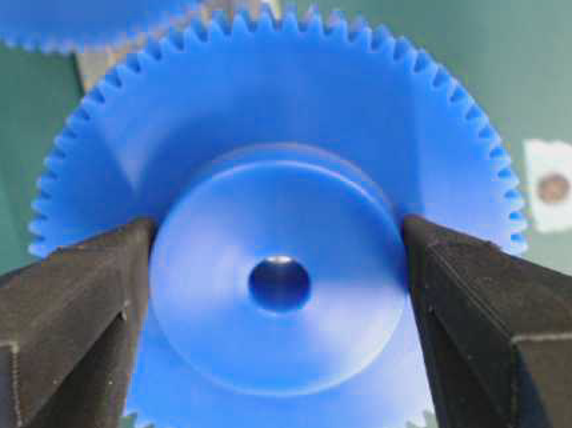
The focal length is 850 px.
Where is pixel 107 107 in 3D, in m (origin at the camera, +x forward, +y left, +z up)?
(0.160, 0.034, 0.020)

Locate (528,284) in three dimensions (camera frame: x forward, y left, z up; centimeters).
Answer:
(11.0, -3.2, -0.9)

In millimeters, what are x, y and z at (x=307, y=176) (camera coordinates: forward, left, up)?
(151, -4, 7)

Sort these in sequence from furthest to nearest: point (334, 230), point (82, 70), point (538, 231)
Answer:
point (538, 231)
point (82, 70)
point (334, 230)

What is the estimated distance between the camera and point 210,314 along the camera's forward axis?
0.16m

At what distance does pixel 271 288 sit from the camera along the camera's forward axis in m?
0.16

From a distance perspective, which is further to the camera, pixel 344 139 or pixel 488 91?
pixel 488 91

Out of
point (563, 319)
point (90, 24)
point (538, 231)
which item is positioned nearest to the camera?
point (563, 319)

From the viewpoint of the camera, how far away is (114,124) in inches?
6.34

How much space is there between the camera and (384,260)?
0.511ft

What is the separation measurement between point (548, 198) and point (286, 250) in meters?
0.16

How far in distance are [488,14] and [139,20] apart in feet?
0.38

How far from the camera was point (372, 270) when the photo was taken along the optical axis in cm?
15.6

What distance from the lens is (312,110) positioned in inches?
6.27

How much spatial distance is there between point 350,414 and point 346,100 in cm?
6.2

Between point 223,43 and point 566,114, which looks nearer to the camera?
point 223,43

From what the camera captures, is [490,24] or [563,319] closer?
[563,319]

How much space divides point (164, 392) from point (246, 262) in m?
0.03

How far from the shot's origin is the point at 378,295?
6.20 inches

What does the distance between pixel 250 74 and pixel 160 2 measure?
7.7 cm

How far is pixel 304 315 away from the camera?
15.9 centimetres

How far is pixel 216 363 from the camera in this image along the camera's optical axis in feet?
0.53

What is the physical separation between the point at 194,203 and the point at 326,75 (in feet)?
0.11
